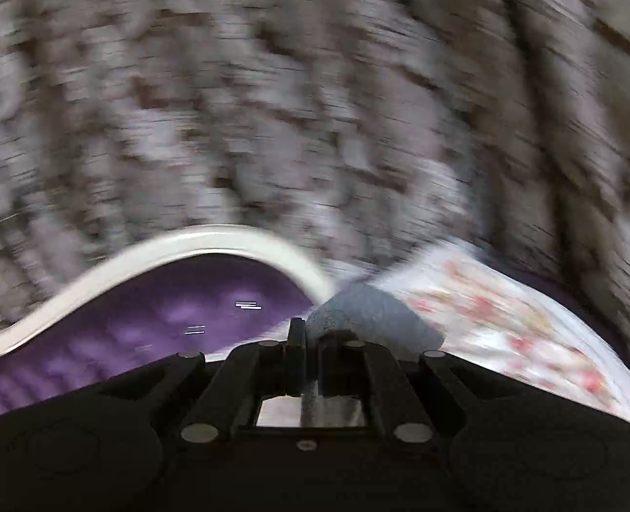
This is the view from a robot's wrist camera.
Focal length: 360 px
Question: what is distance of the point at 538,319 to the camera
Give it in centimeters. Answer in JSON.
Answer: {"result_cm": 36.4}

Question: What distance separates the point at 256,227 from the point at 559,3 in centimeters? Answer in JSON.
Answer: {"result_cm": 50.0}

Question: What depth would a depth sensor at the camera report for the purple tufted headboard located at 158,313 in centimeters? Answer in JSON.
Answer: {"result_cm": 52.1}

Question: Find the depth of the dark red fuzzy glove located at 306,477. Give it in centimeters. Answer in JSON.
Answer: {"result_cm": null}

